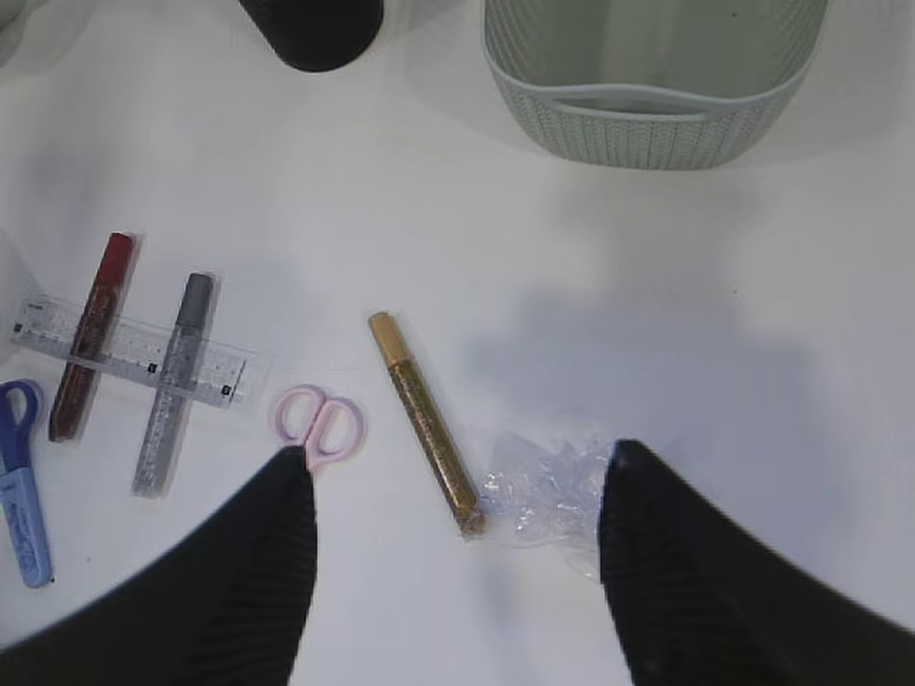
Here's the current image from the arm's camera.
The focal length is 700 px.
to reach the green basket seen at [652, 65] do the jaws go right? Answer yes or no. yes
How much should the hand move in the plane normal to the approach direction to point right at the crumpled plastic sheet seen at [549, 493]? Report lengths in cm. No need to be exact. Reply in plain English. In the gripper's own frame, pointing the fingers straight at the crumpled plastic sheet seen at [549, 493] calls for a shift of 5 cm to the right and 15 cm down.
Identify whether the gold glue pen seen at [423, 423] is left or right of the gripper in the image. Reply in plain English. Compared with the jaws, the gold glue pen seen at [423, 423] is off to the left.
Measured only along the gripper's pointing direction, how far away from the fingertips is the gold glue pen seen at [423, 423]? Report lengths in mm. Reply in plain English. Only counting the approach direction, the gold glue pen seen at [423, 423] is forward of the fingertip plane by 210 mm.
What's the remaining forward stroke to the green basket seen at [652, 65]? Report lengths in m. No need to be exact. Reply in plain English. Moving straight along its axis, the tool tip reaches the level of the green basket seen at [652, 65] after 0.32 m.
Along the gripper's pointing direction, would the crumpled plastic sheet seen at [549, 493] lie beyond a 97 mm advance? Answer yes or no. yes
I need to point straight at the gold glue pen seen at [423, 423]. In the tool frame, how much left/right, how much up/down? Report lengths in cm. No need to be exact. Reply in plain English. The sideways and vertical offset from the gripper's axis to the gold glue pen seen at [423, 423] is 1 cm to the left and 13 cm down.
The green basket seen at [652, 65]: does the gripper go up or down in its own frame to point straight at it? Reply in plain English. To aim directly at the green basket seen at [652, 65], the end effector must shift, in its own frame, up.
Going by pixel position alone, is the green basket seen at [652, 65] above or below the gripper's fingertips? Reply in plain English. In the picture, the green basket seen at [652, 65] is above the gripper's fingertips.
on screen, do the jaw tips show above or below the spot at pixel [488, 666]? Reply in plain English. The jaw tips appear above the spot at pixel [488, 666] in the photo.
